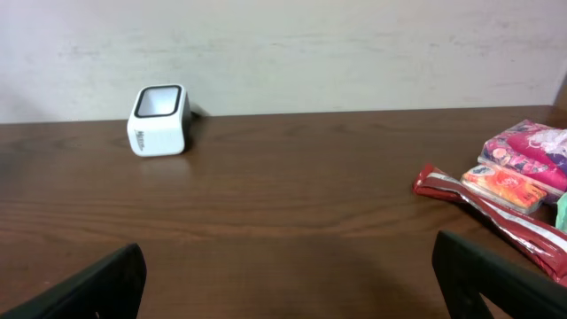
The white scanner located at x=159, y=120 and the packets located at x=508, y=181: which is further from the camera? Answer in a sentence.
When the white scanner located at x=159, y=120 and the packets located at x=508, y=181 are compared by camera distance, the farther is the white scanner.
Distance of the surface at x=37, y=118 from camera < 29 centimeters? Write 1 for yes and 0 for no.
0
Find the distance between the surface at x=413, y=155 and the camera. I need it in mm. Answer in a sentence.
Relative to the camera, the surface at x=413, y=155 sits at a depth of 451 millimeters.
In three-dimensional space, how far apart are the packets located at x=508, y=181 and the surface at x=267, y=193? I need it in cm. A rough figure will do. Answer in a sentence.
The distance of the packets located at x=508, y=181 from the surface at x=267, y=193 is about 29 centimeters.
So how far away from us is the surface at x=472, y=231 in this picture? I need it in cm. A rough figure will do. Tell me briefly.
The surface at x=472, y=231 sits 31 centimeters from the camera.
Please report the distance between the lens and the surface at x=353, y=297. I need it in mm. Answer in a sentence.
Measured from the camera, the surface at x=353, y=297 is 257 millimeters away.
